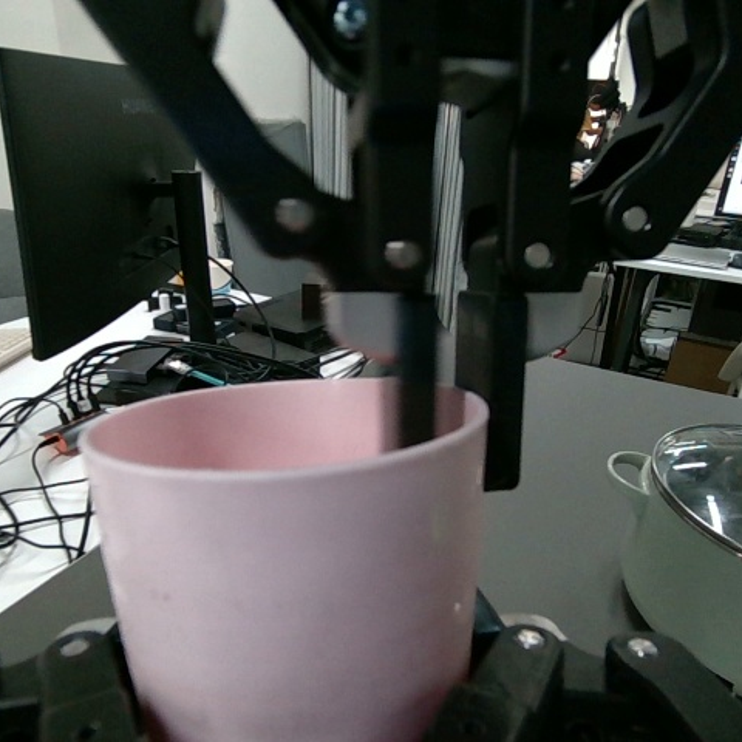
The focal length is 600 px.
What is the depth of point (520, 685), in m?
0.10
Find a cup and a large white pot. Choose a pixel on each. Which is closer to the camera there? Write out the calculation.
Cup: at (289, 560), depth: about 7.9 cm
Large white pot: at (716, 578), depth: about 45.1 cm
Comparison: 7.9 < 45.1
Closer: cup
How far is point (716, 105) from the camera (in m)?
0.12
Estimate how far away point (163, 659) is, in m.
0.09
